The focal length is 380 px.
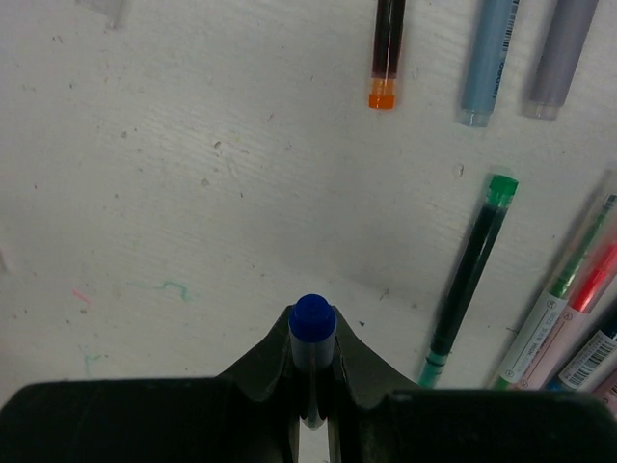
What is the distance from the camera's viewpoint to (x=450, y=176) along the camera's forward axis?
5.93 inches

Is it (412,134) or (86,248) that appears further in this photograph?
(86,248)

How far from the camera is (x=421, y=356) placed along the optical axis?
0.188 metres

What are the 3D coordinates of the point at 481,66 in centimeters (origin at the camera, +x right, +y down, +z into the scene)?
(5.6, -5.8, 12.7)

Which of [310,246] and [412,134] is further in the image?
[310,246]

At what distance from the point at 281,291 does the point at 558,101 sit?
0.137 m

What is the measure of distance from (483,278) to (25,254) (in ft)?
0.774

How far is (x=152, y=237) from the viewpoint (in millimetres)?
187

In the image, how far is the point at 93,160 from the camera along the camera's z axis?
0.574ft

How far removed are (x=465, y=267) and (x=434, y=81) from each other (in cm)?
7.5

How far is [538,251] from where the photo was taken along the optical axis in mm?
157

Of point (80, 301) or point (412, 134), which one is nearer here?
point (412, 134)

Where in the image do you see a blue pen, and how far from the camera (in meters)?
(313, 319), 0.093 meters

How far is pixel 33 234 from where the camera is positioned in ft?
0.651

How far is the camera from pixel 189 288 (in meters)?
0.196

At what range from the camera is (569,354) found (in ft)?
0.565

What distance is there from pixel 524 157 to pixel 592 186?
28 mm

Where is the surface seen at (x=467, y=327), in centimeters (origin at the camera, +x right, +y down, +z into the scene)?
(7.1, 4.2, 17.7)
